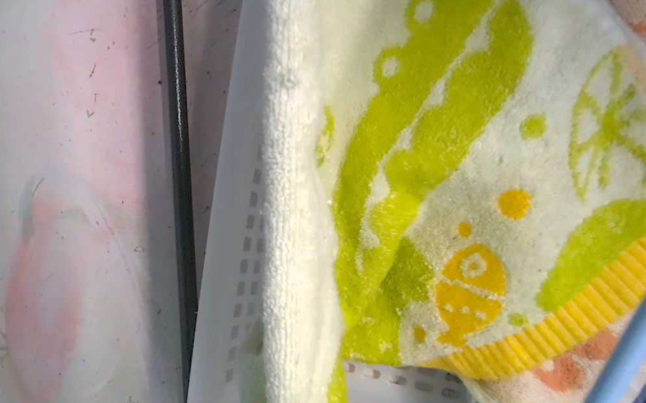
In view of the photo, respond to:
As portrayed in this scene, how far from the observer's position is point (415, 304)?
207 mm

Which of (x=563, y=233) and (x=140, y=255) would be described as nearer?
(x=563, y=233)

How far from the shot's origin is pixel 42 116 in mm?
317

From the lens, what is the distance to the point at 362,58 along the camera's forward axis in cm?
21.2

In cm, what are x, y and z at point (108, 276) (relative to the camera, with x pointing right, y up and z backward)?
(-16.3, -5.3, -30.3)

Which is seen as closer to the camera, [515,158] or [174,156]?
[515,158]

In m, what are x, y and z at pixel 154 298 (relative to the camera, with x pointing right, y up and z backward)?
(-0.125, -0.067, -0.298)

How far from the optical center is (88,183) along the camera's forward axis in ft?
1.01

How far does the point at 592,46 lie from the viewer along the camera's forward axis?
0.20 meters

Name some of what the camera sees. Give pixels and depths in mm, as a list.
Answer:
- pale yellow towel (411, 144): 209 mm

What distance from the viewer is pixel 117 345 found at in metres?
0.30

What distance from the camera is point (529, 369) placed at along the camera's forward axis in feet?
0.66

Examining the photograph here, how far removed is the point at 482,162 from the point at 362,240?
0.06 meters

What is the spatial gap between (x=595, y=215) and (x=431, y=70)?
8.5 cm

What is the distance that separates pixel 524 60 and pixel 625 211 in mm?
68

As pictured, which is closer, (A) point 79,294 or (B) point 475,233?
(B) point 475,233

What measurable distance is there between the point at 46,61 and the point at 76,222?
0.393 feet

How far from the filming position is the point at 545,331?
0.20 m
